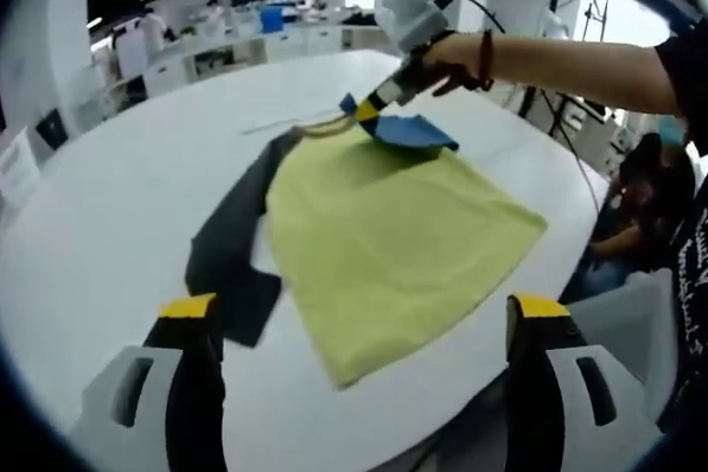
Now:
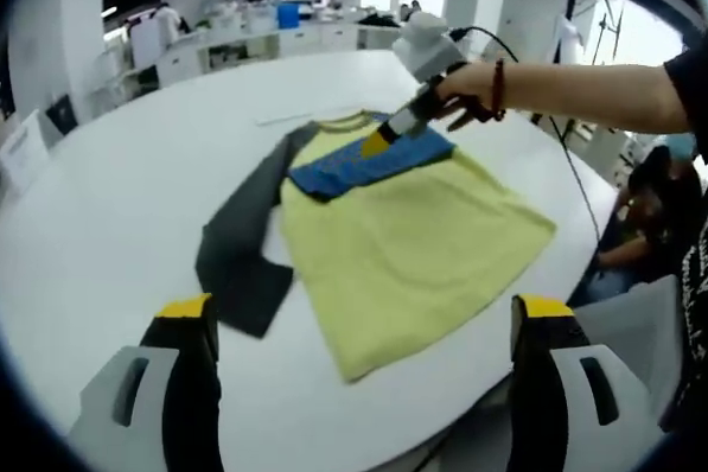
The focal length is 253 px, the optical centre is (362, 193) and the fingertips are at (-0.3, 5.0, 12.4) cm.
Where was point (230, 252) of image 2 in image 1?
[219, 263]
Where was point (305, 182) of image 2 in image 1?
[290, 189]
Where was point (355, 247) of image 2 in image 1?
[342, 252]
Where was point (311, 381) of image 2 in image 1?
[303, 388]
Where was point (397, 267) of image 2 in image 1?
[386, 270]
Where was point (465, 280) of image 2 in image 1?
[455, 280]
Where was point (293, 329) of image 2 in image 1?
[284, 337]
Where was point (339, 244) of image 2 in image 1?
[326, 250]
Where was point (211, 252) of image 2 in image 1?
[200, 264]
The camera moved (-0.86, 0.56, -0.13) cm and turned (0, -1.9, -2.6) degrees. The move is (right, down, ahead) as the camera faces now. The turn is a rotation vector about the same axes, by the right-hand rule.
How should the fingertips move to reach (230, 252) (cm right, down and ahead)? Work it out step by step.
Same point in image 1: (219, 263)
Lens distortion: too large to triangulate
Estimated depth ≈ 24.4 cm
Right of the camera ≈ -14.4 cm
Down from the camera ≈ 6.4 cm
Offset = (right, down, depth) - fingertips = (-14.4, 6.4, 24.4) - (-0.3, 5.0, 12.4) = (-14.1, 1.4, 12.0) cm
Would closing now pinch that exact spot? no
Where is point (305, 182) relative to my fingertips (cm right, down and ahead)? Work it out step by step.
Same point in image 1: (290, 189)
Lens distortion: small
With the camera's turn undone = (290, 189) rotated by (0, 1.9, 2.6) degrees = (299, 186)
Disparity in x = 299 - 305 = -6 px, too small to triangulate
Estimated depth ≈ 35.3 cm
Right of the camera ≈ -8.2 cm
Down from the camera ≈ -1.7 cm
Offset = (right, down, depth) - fingertips = (-8.2, -1.7, 35.3) - (-0.3, 5.0, 12.4) = (-7.9, -6.7, 22.9) cm
Would closing now pinch that exact spot? no
